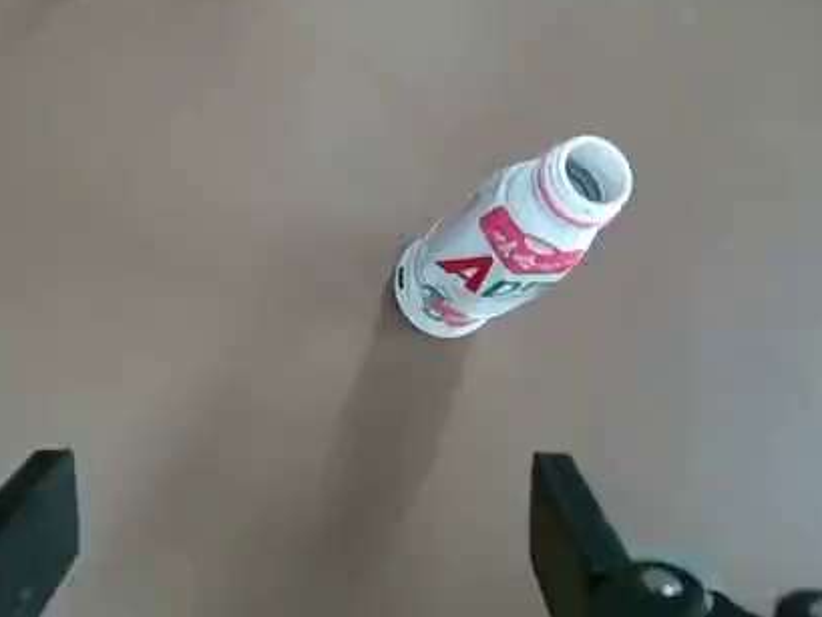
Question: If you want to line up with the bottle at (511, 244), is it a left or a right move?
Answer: From what I can see, right.

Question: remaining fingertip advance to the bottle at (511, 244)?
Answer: Looks like 22.0 cm.

